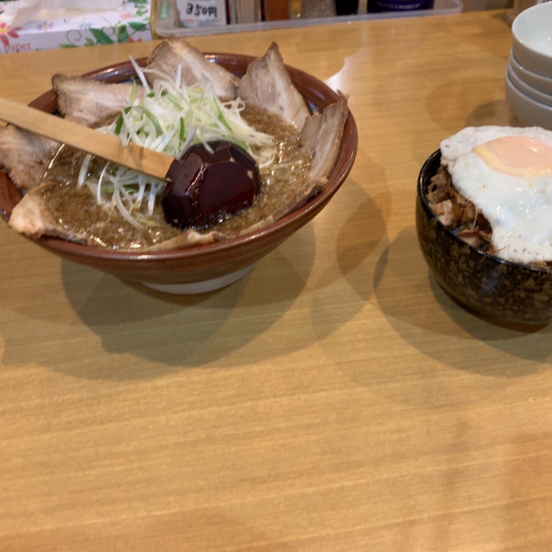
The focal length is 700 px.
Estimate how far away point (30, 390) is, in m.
0.38
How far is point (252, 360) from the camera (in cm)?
39.2
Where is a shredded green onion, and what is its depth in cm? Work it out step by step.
Position in the image: (169, 136)
Endpoints: (80, 185), (239, 99)
Span in the image = √((239 - 80)² + (185 - 99)²) = 181 px
Physical span ≈ 11.0 cm
Depth = focal length × physical span / span in the image = 700 × 11.0 / 181 = 42.5 cm
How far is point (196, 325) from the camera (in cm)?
41.0
